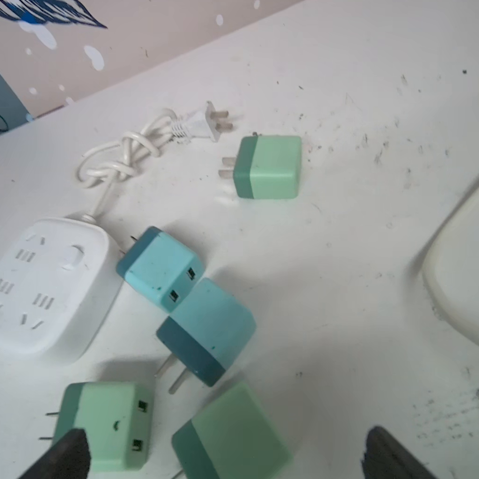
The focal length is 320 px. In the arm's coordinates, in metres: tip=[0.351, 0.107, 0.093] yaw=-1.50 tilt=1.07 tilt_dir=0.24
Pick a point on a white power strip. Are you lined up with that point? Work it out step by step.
White power strip: at (39, 307)
Going straight down, the gripper lands at: (261, 454)
Gap right in the picture ≈ -0.141 m
Gap up in the picture ≈ 0.081 m
Picture right, in the arm's axes = (cos(yaw), sin(yaw)) = (cos(-1.50), sin(-1.50)) = (0.071, -0.997)
Picture up, in the arm's axes = (-sin(yaw), cos(yaw)) = (0.997, 0.071)
Move = gap right * picture right + gap up * picture up = -0.141 * (0.071, -0.997) + 0.081 * (0.997, 0.071) = (0.071, 0.146) m
Goal = tip + move = (0.351, 0.107) + (0.071, 0.146) = (0.422, 0.253) m
Length of the move = sqrt(0.071^2 + 0.146^2) = 0.162 m
Lined up (within 0.02 m)? 0.162 >= 0.02, so no
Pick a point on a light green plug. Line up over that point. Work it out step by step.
Light green plug: at (104, 408)
Going straight down, the gripper lands at: (261, 454)
Gap right in the picture ≈ -0.082 m
Gap up in the picture ≈ 0.021 m
Picture right, in the arm's axes = (cos(yaw), sin(yaw)) = (cos(-1.50), sin(-1.50)) = (0.071, -0.997)
Picture up, in the arm's axes = (-sin(yaw), cos(yaw)) = (0.997, 0.071)
Move = gap right * picture right + gap up * picture up = -0.082 * (0.071, -0.997) + 0.021 * (0.997, 0.071) = (0.015, 0.083) m
Goal = tip + move = (0.351, 0.107) + (0.015, 0.083) = (0.366, 0.190) m
Length of the move = sqrt(0.015^2 + 0.083^2) = 0.084 m
Already lined up (within 0.02 m)? 0.084 >= 0.02, so no
